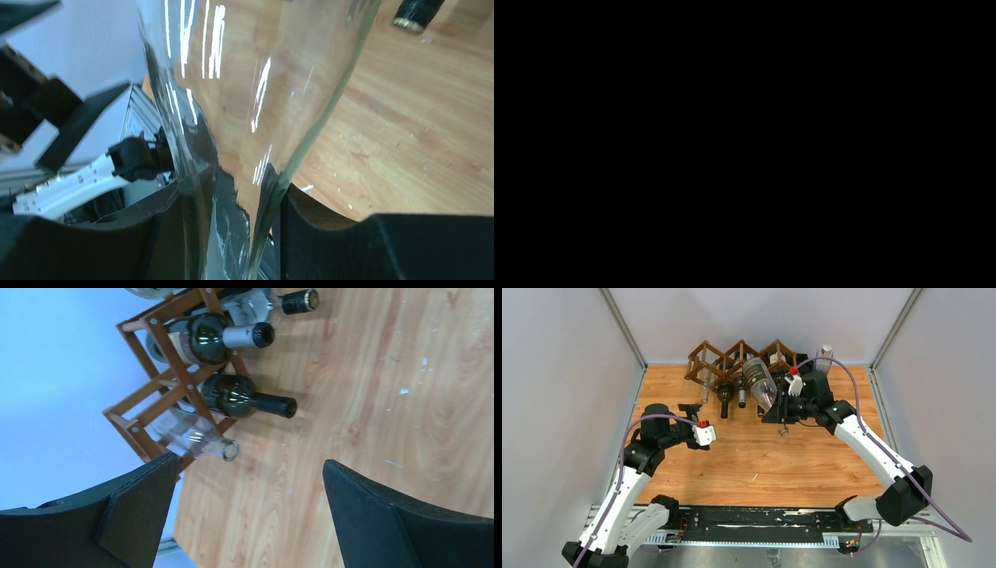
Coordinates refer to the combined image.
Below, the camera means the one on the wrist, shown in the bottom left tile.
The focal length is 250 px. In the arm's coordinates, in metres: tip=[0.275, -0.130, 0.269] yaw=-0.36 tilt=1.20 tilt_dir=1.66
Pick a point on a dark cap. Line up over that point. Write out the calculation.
Dark cap: at (293, 300)
Going straight down, the gripper lands at: (399, 464)
Error right in the picture ≈ -0.092 m
Error up in the picture ≈ 0.224 m
Picture right, in the arm's axes = (cos(yaw), sin(yaw)) = (cos(-0.36), sin(-0.36)) = (0.936, -0.352)
Picture up, in the arm's axes = (-sin(yaw), cos(yaw)) = (0.352, 0.936)
Move = error right * picture right + error up * picture up = -0.092 * (0.936, -0.352) + 0.224 * (0.352, 0.936) = (-0.007, 0.242) m
Goal = tip + move = (0.275, -0.130) + (-0.007, 0.242) = (0.268, 0.112) m
Distance to move = sqrt((-0.007)^2 + 0.242^2) = 0.242 m
Already lined up (within 0.02 m)? 0.242 >= 0.02, so no
